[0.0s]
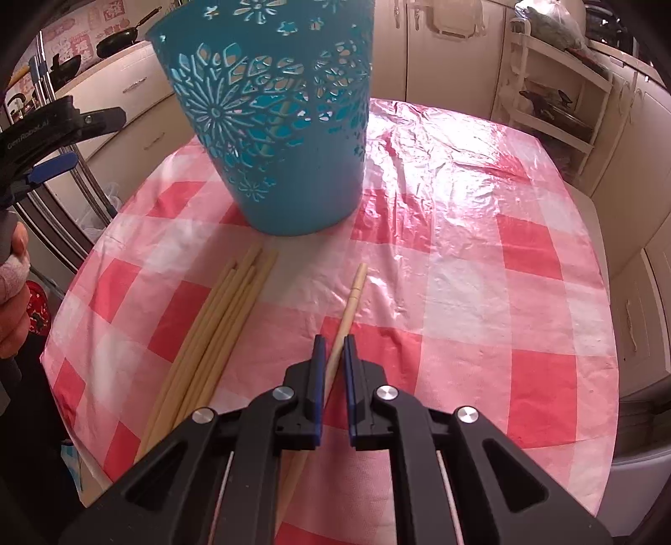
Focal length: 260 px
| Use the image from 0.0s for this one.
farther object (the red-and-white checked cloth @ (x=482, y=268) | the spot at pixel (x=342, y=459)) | the red-and-white checked cloth @ (x=482, y=268) |
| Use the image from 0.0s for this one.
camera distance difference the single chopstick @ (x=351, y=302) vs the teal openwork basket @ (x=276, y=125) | 4.1 cm |
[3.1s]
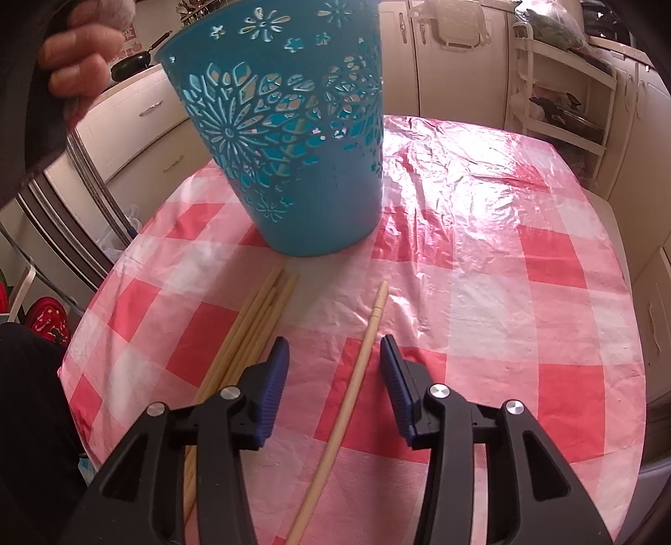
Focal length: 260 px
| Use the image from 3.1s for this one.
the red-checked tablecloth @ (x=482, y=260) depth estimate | 14.8 cm |
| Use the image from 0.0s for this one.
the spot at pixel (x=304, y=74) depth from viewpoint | 8.2 cm |
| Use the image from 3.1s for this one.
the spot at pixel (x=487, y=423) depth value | 6.4 cm |
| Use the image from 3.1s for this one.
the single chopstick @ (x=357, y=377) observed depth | 12.0 cm |
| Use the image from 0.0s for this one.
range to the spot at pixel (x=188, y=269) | 16.8 cm |
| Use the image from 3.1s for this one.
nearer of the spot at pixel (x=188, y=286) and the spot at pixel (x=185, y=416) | the spot at pixel (x=185, y=416) |
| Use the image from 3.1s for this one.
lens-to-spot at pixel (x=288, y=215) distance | 14.5 cm |
